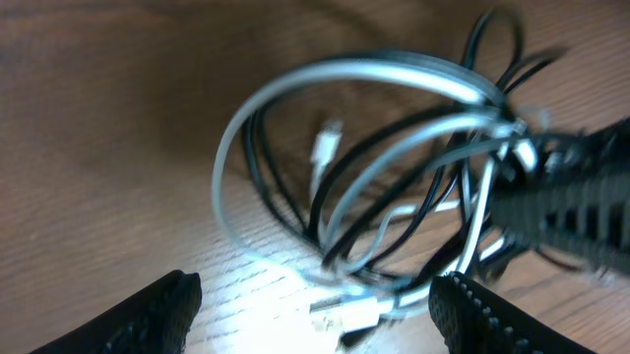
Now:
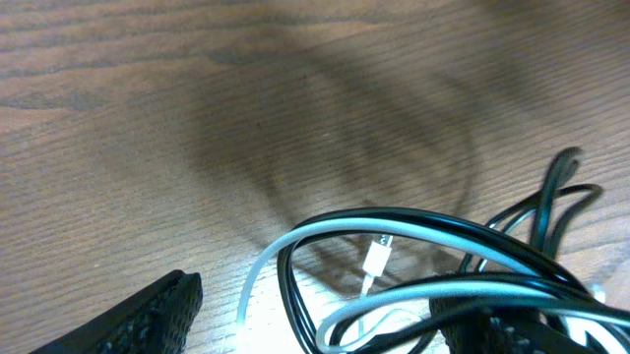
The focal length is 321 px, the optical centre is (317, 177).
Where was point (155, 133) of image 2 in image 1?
[87, 91]
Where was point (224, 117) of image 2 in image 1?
[166, 72]
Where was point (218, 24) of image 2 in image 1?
out of view
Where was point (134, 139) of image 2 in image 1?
[63, 98]
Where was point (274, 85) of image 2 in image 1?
[218, 36]
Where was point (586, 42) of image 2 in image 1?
out of view
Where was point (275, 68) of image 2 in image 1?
[218, 18]
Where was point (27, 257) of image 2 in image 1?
out of view
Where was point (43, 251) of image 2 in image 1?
out of view
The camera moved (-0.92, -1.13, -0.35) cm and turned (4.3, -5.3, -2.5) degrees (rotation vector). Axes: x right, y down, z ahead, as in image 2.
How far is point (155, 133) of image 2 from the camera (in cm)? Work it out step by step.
Match in image 1: (87, 91)
Lens distortion: small
With the camera's turn undone = (87, 91) rotated by (-4.3, 5.3, 2.5) degrees = (136, 112)
Disparity in y = 112 - 133 = -21 px
Pixels from centre = 112 - 177 = -65 px
Depth = (focal length * move down - pixels from centre * move ahead) / disparity = (321 * (-1.13) - (-65) * (-0.35)) / (-21) = (-362.73 - 22.75) / (-21) = -385.48 / (-21) = 18.4 cm
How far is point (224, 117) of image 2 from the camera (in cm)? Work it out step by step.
Match in image 1: (166, 72)
Lens distortion: small
With the camera's turn undone = (166, 72) rotated by (-4.3, 5.3, 2.5) degrees = (207, 96)
Disparity in y = 96 - 117 = -21 px
Pixels from centre = 96 - 177 = -81 px
Depth = (focal length * move down - pixels from centre * move ahead) / disparity = (321 * (-1.13) - (-81) * (-0.35)) / (-21) = (-362.73 - 28.35) / (-21) = -391.08 / (-21) = 18.6 cm
